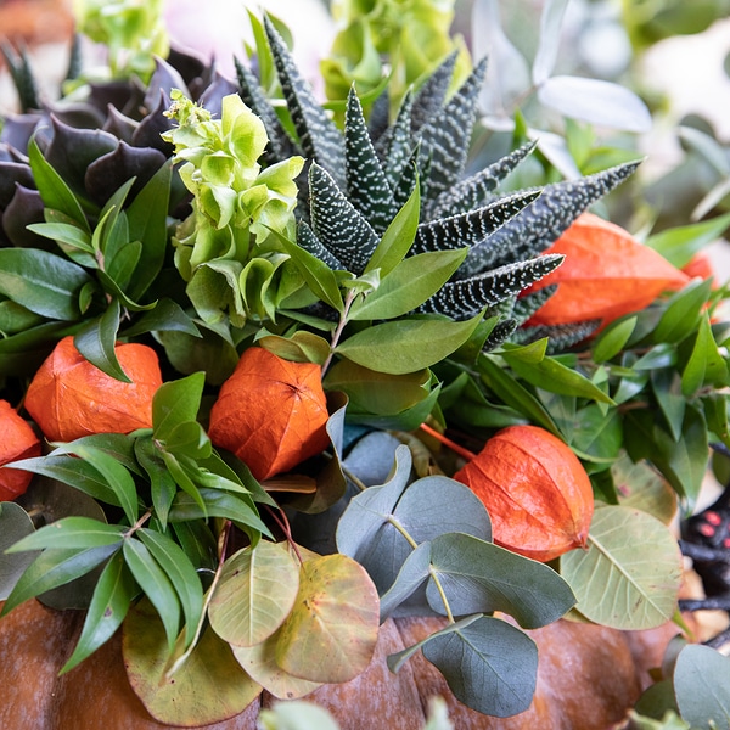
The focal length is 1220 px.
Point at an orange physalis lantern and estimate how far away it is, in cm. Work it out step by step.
Pixel: (602, 275)
Endpoints: (527, 290), (668, 262)
Size in pixels = √((668 − 527)² + (290 − 262)²) = 144 px
Physical size ≈ 5.6 cm
Depth = focal length × physical size / size in pixels = 1220 × 5.6 / 144 = 47.4 cm
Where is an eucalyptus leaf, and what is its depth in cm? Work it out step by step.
Pixel: (494, 582)
Endpoints: (430, 561), (573, 605)
Size in pixels = √((573 − 430)² + (605 − 561)²) = 150 px
Physical size ≈ 5.0 cm
Depth = focal length × physical size / size in pixels = 1220 × 5.0 / 150 = 40.7 cm
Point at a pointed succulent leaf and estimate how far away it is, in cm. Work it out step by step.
Pixel: (544, 220)
Endpoints: (459, 276), (636, 162)
Size in pixels = √((636 − 459)² + (276 − 162)²) = 211 px
Physical size ≈ 7.8 cm
Depth = focal length × physical size / size in pixels = 1220 × 7.8 / 211 = 45.1 cm
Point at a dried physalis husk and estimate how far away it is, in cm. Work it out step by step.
Pixel: (532, 492)
Endpoints: (492, 437), (573, 548)
Size in pixels = √((573 − 492)² + (548 − 437)²) = 137 px
Physical size ≈ 4.8 cm
Depth = focal length × physical size / size in pixels = 1220 × 4.8 / 137 = 42.7 cm
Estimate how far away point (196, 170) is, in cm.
37.4
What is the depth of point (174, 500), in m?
0.405
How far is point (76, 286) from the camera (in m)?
0.441
